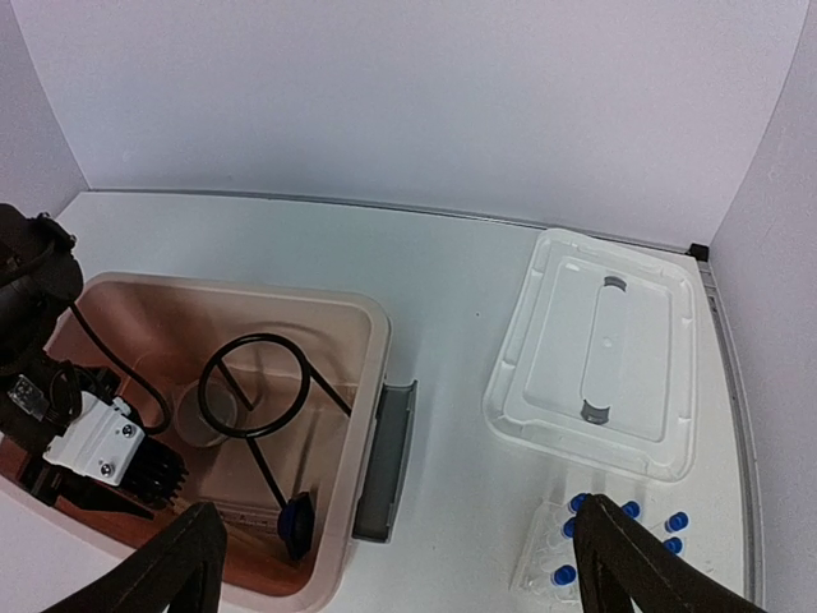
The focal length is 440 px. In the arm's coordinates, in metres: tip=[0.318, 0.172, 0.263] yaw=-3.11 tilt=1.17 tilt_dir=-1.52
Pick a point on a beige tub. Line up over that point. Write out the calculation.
Beige tub: at (373, 321)
Spot straight below the gripper: (415, 594)
Error right in the image: about -0.020 m
Error up in the image: about 0.162 m
Image right, in the arm's axes = (cos(yaw), sin(yaw)) = (cos(-3.11), sin(-3.11)) = (-1.000, -0.032)
Image up, in the arm's axes = (-sin(yaw), cos(yaw)) = (0.032, -1.000)
Move = error right * image right + error up * image up = -0.020 * (-1.000, -0.032) + 0.162 * (0.032, -1.000) = (0.025, -0.161) m
Goal = tip + move = (0.318, 0.172) + (0.025, -0.161) = (0.343, 0.011) m
Length of the move = sqrt(0.025^2 + (-0.161)^2) = 0.163 m
Lined up before moving (within 0.02 m)? 0.163 >= 0.02, so no
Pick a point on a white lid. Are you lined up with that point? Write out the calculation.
White lid: at (600, 359)
Spot straight below the gripper: (415, 594)
Error right in the image: about 0.202 m
Error up in the image: about 0.210 m
Image right, in the arm's axes = (cos(yaw), sin(yaw)) = (cos(-3.11), sin(-3.11)) = (-1.000, -0.032)
Image up, in the arm's axes = (-sin(yaw), cos(yaw)) = (0.032, -1.000)
Move = error right * image right + error up * image up = 0.202 * (-1.000, -0.032) + 0.210 * (0.032, -1.000) = (-0.195, -0.216) m
Goal = tip + move = (0.318, 0.172) + (-0.195, -0.216) = (0.123, -0.044) m
Length of the move = sqrt((-0.195)^2 + (-0.216)^2) = 0.291 m
Lined up (within 0.02 m)? 0.291 >= 0.02, so no
